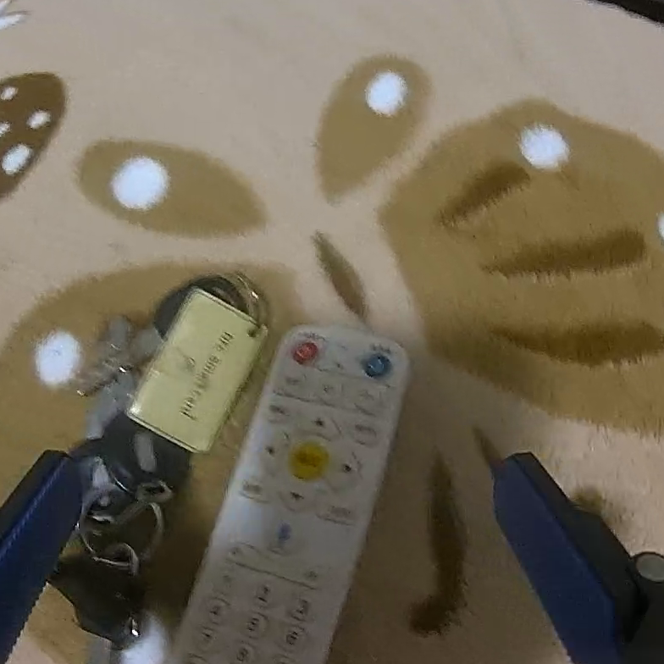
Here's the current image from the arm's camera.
Q1. Suppose the yellow tag seen at (193, 380) gets nudged to the right in the picture; would it end up more centred?
A1. Yes.

Q2. Reading the photo as a north-up map, which of the yellow tag seen at (193, 380) or the smooth white remote would you reach first when walking in from its southern edge?
A2. The smooth white remote.

Q3. Suppose the image is a map with north at the bottom. Is the smooth white remote north of the yellow tag seen at (193, 380)?
A3. Yes.

